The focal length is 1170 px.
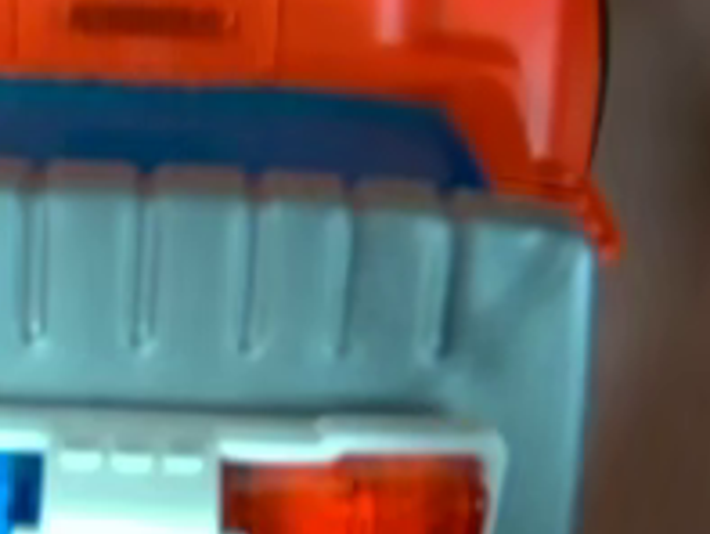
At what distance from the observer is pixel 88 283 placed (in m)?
0.058

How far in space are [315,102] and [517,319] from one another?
1.7 centimetres

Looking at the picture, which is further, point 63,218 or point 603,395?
point 603,395

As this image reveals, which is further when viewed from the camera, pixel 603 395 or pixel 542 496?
pixel 603 395

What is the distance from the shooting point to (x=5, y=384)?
0.058 metres

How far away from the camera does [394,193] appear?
0.063 m

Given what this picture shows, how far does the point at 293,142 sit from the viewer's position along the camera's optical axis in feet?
0.219

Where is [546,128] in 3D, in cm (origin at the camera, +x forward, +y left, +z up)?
(7.4, -1.1, 0.8)

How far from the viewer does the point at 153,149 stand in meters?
0.065

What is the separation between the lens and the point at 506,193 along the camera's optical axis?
6.5cm

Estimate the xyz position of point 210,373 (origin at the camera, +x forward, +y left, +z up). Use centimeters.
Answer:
(6.0, 0.8, -0.5)

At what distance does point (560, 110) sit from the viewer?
2.97 inches

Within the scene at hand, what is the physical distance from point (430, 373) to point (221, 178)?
15 millimetres

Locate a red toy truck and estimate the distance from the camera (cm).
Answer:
(124, 434), 5.9 cm

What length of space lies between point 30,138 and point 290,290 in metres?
0.017

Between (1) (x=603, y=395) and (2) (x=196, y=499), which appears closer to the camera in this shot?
(2) (x=196, y=499)

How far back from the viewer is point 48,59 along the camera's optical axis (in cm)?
6.8
